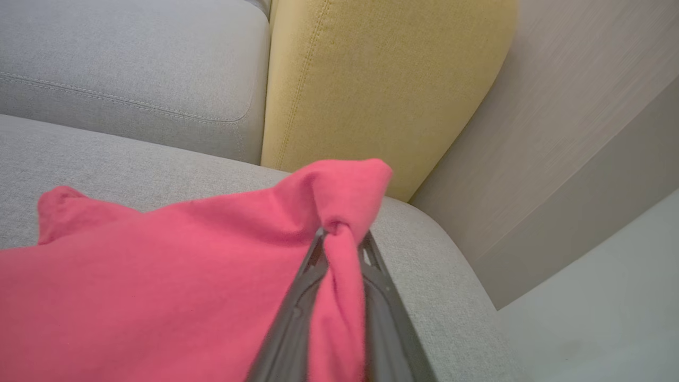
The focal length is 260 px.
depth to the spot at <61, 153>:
219 mm
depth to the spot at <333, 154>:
422 mm
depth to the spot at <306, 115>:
382 mm
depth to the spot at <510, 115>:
391 mm
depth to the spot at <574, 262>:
402 mm
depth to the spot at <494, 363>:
235 mm
